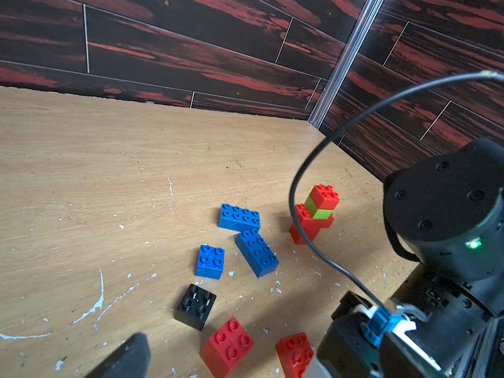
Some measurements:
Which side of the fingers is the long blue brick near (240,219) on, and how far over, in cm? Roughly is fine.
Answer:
left by 2
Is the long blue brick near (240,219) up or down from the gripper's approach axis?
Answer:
down
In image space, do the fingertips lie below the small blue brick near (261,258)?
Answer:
yes
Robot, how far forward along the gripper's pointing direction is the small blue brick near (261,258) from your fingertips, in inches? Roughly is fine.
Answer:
7
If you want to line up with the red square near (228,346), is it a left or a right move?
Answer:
left
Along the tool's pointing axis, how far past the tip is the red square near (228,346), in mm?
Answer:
73
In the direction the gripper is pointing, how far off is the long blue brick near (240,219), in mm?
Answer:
245
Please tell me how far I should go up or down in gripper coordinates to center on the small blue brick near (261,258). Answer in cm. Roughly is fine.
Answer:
down by 11
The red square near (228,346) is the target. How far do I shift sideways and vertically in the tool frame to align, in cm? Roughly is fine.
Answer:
left by 2 and down by 11
